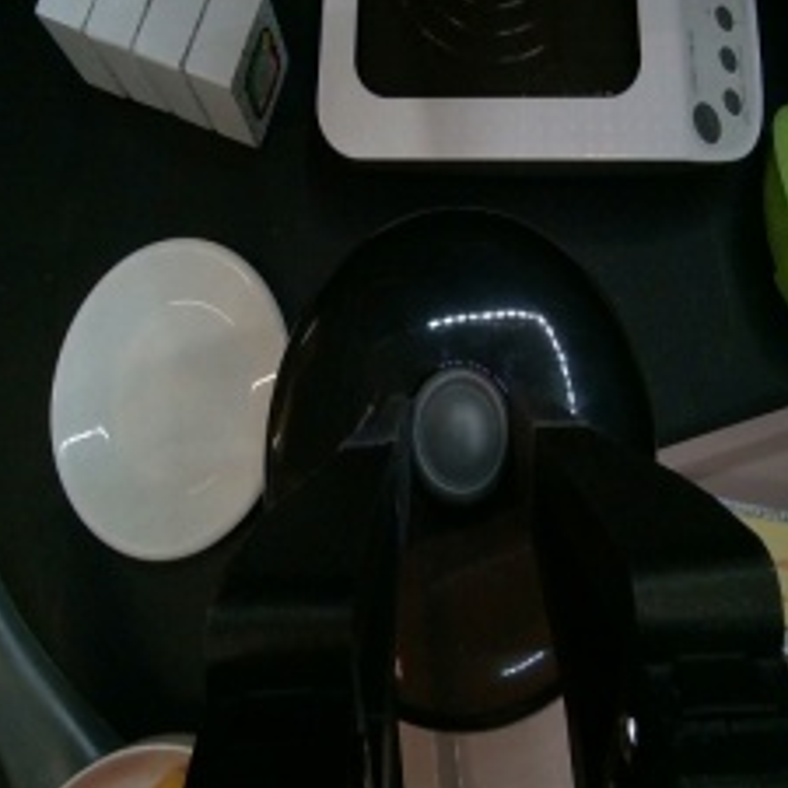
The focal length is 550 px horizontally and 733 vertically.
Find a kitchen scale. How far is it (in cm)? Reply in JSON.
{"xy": [527, 33], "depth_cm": 22.7}
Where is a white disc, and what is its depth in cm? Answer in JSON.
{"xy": [180, 397], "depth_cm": 23.6}
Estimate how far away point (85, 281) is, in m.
0.254
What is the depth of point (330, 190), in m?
0.256
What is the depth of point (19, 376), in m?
0.247
